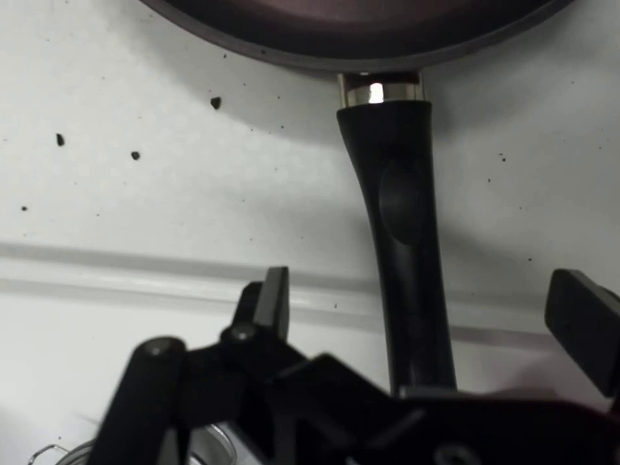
Tell me: pixel (358, 279) or the pan handle at (407, 258), which is nearer the camera? Tell me briefly.
Answer: The closer one is the pan handle at (407, 258).
Between pixel (156, 193) and pixel (264, 327), which is at greater depth? Tell me briefly.
Answer: Pixel (156, 193).
For the log: distance between the pan handle at (407, 258) and pixel (264, 327)? Tell me briefly.
Answer: 3.4 inches or so.
What distance is there between pixel (183, 33) and pixel (360, 95)? Tell me briefly.
Answer: ~4.5 inches
